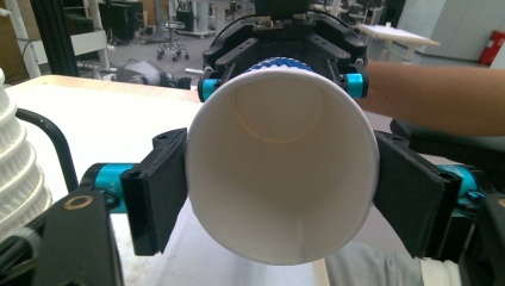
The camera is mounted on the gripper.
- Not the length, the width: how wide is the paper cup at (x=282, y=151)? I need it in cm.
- 7.0 centimeters
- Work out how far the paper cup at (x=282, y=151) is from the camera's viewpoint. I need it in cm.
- 14.7 centimeters
